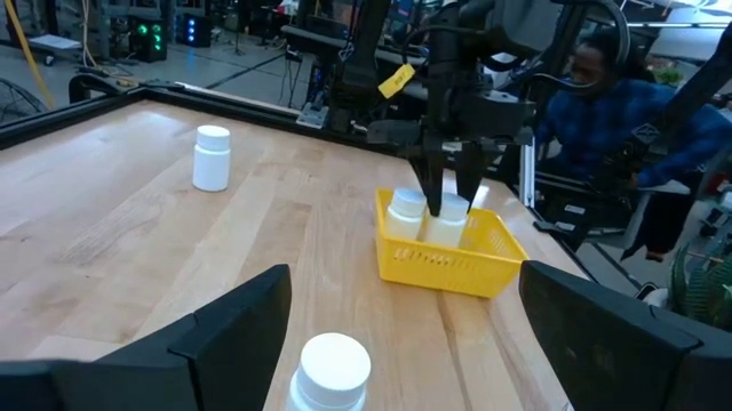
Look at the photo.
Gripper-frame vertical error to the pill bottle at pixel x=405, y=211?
The TCP, moving up or down in the tool frame to center on the pill bottle at pixel x=405, y=211, needs to go 7.5 cm down.

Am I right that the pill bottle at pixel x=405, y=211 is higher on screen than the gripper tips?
Yes.

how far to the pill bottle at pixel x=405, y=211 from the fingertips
The Euclidean distance from the gripper fingertips to the pill bottle at pixel x=405, y=211 is 26.9 cm.

